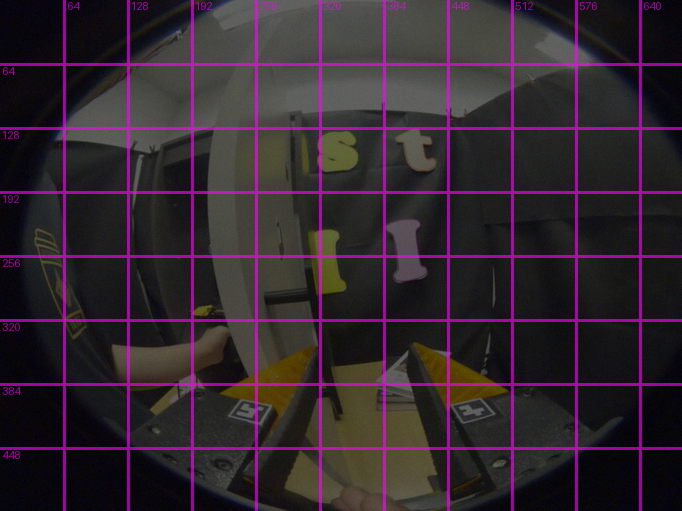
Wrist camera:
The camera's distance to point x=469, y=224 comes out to 41 in.
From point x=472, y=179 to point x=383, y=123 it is 25 in.
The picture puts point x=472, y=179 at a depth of 42 in.
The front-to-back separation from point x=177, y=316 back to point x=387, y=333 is 20 in.
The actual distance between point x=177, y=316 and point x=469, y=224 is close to 50 in.
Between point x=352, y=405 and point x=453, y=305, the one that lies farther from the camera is point x=453, y=305.
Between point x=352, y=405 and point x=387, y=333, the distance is 17 in.
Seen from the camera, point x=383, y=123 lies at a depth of 43 in.
